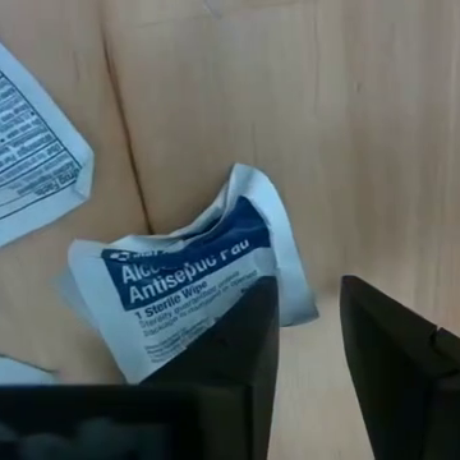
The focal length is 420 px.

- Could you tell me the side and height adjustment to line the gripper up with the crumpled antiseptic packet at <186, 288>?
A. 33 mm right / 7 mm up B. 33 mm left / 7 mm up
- B. 33 mm left / 7 mm up
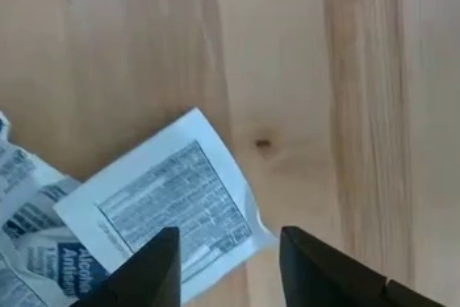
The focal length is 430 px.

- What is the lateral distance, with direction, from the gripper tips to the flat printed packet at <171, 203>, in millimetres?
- 20 mm left.
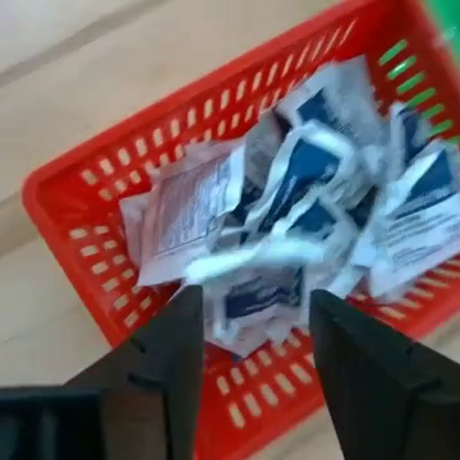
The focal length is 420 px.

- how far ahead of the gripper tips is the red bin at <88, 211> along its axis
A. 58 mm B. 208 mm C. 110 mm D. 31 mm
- A. 58 mm
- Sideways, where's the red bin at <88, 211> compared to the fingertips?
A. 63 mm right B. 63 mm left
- B. 63 mm left
